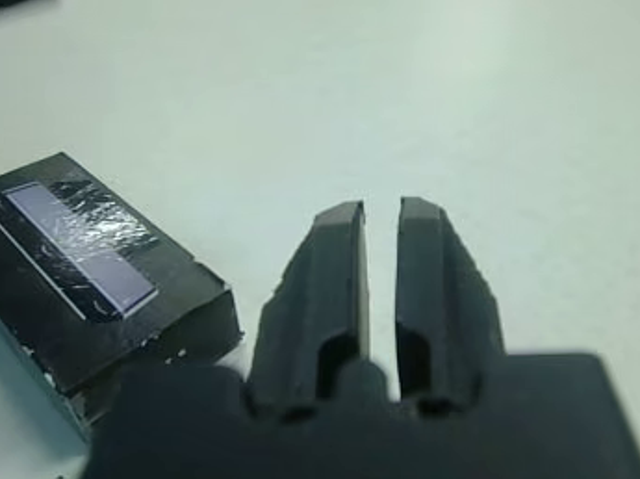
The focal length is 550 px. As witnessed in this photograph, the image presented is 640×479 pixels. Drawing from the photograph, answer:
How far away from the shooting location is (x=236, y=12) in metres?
0.441

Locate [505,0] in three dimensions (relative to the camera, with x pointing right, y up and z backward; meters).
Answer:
(0.161, 0.207, -0.462)

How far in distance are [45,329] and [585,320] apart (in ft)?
0.597

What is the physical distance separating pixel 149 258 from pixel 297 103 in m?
0.166

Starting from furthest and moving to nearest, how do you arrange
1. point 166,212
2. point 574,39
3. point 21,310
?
point 574,39 → point 166,212 → point 21,310

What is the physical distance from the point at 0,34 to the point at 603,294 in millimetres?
414

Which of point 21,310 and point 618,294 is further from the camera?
point 618,294

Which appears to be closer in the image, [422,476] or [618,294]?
[422,476]

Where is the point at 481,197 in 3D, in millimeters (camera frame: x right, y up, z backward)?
(77, 20, -256)

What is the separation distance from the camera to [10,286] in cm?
18.6

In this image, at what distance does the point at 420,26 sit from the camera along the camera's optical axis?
41.7 centimetres

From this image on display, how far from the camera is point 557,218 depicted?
243 mm

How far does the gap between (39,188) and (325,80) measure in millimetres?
187

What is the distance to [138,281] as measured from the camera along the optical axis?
0.187 metres

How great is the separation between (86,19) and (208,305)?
13.22 inches

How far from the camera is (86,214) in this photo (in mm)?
214

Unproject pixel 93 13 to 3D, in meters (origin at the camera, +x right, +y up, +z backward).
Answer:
(-0.169, 0.170, -0.433)

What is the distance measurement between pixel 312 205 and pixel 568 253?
0.115 m

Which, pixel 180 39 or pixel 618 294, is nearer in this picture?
pixel 618 294

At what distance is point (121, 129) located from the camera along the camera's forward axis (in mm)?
305

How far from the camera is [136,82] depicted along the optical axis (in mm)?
348

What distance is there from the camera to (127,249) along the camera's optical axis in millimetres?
199

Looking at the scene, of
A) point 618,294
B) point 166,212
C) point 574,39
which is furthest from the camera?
point 574,39
